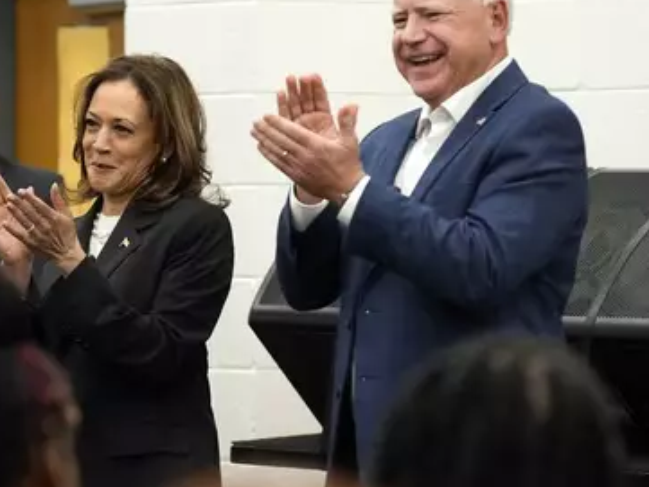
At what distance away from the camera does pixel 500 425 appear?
2664 millimetres

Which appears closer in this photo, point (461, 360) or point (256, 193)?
point (461, 360)

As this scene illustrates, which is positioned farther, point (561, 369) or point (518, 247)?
point (518, 247)

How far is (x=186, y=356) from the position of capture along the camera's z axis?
232 inches

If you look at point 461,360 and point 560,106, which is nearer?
point 461,360

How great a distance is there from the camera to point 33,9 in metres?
9.40

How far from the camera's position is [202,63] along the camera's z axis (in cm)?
796

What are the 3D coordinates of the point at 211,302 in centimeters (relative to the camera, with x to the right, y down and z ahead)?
(-18, 10, 604)

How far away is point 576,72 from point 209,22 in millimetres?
833

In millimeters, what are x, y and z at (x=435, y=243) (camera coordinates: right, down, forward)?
(149, 0, 5007)

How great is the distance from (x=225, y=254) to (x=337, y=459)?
0.77 m

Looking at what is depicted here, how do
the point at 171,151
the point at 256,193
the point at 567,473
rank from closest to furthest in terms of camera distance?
the point at 567,473, the point at 171,151, the point at 256,193

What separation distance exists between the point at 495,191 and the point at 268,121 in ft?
1.11

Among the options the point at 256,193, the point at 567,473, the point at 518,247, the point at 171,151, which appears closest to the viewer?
the point at 567,473

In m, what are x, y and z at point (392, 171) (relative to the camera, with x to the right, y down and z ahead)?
(0.10, -0.11, 5.48)

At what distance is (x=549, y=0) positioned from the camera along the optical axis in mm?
7687

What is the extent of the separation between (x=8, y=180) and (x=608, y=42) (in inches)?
48.9

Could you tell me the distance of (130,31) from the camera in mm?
8165

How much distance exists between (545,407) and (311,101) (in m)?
2.63

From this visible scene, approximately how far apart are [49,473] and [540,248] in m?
2.12

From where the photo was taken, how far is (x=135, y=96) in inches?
240

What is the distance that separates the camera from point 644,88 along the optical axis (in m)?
7.48

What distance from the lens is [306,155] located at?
5.12 meters
